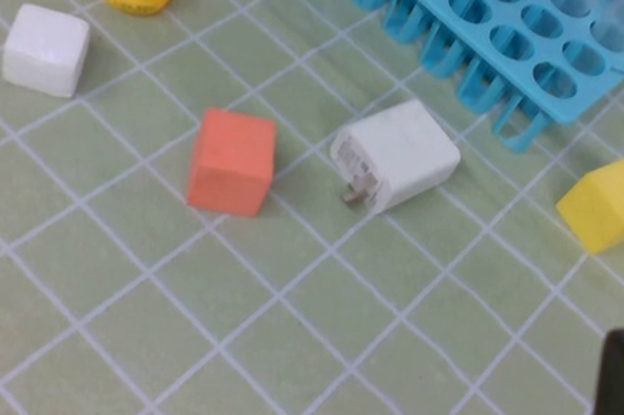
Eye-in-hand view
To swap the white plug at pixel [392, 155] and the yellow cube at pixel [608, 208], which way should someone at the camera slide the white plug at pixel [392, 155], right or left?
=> Right
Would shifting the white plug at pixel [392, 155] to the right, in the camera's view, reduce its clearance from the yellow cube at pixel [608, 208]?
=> Yes
